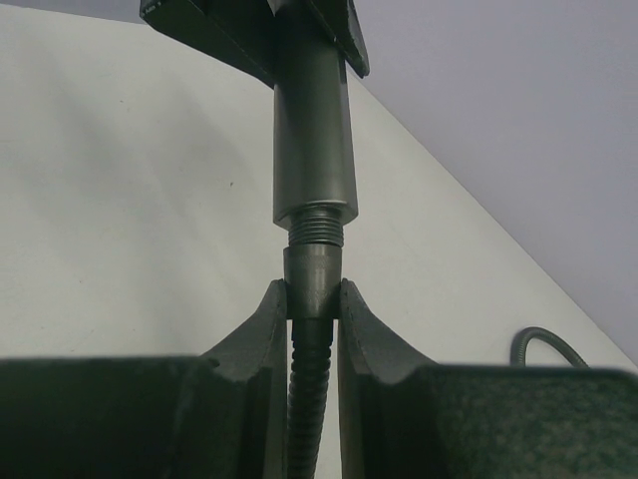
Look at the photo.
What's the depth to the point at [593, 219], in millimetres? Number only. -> 577
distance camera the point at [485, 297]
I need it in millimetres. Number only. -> 499
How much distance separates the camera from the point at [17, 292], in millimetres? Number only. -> 243
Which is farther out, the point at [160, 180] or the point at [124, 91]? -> point at [124, 91]
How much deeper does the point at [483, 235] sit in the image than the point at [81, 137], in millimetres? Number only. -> 266
